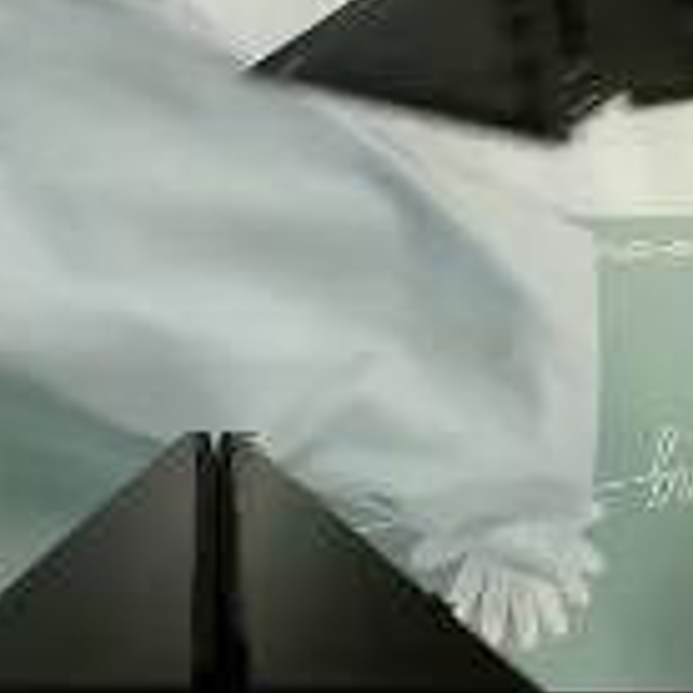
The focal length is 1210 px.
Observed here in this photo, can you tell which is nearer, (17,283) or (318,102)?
(17,283)

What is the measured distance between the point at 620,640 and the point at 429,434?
13.6cm

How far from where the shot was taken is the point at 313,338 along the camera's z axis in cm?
50.7

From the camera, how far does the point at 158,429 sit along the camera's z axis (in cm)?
45.3

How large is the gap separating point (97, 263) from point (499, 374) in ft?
0.666

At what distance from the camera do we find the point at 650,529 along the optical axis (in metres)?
0.600

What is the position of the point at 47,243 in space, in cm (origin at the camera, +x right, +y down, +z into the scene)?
(-11.2, -3.9, 44.5)

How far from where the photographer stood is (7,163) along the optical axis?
44.2cm

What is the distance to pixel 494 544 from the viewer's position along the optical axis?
1.768 feet

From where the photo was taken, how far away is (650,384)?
625 millimetres

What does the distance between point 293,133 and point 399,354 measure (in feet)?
0.352

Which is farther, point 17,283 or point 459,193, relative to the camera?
point 459,193

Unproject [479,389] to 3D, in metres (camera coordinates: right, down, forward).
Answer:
(0.060, 0.019, 0.556)

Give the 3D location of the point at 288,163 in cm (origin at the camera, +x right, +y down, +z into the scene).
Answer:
(-2.5, -8.0, 52.1)

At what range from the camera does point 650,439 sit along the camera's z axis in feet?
2.018

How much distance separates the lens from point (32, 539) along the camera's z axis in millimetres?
414

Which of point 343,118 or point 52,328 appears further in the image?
point 343,118

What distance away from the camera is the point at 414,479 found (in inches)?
20.52

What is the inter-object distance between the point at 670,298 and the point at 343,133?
0.698ft

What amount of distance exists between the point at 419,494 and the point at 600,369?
136 mm

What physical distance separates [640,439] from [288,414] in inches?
8.13
